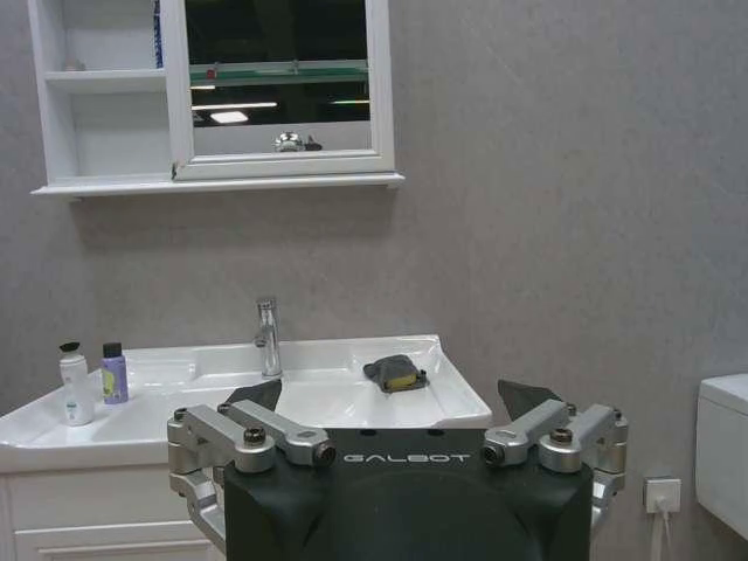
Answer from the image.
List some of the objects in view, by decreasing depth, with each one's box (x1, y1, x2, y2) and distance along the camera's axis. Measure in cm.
1. white power outlet: [644, 477, 681, 514], 110.0 cm
2. white toilet tank: [695, 374, 748, 539], 102.3 cm
3. white vanity cabinet: [28, 0, 403, 198], 98.3 cm
4. chrome faucet: [254, 297, 283, 379], 96.6 cm
5. white sink: [0, 335, 492, 473], 95.4 cm
6. dark gray cloth: [363, 354, 428, 393], 89.5 cm
7. purple bottle: [102, 342, 129, 404], 85.9 cm
8. white pump bottle: [60, 342, 95, 427], 75.3 cm
9. white vanity cabinet: [0, 465, 224, 561], 63.2 cm

